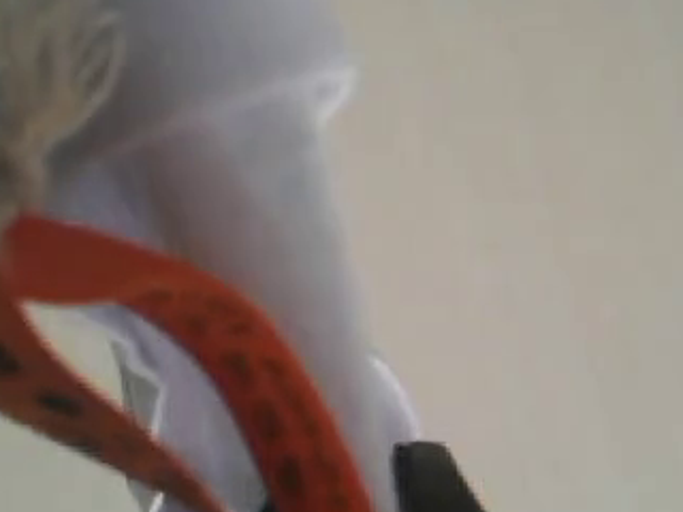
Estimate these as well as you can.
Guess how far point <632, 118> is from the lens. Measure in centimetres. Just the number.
44.5
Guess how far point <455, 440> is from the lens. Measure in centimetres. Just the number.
41.8
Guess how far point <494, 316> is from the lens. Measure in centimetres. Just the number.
42.2
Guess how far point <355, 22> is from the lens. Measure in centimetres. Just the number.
38.7
